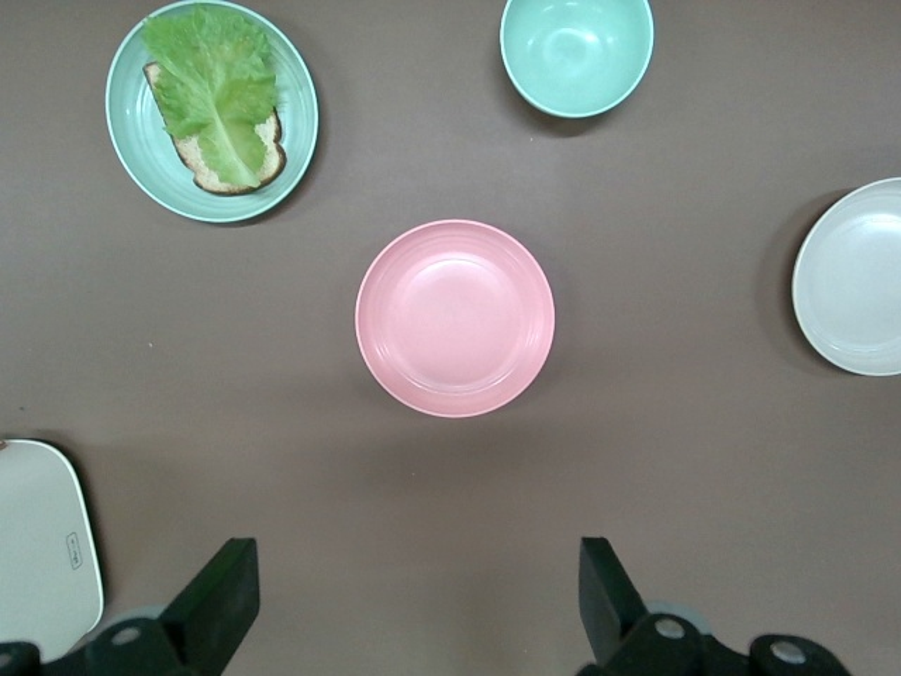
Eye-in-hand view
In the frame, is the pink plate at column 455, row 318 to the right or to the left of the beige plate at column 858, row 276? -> left
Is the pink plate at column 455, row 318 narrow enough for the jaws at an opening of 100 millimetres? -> nope
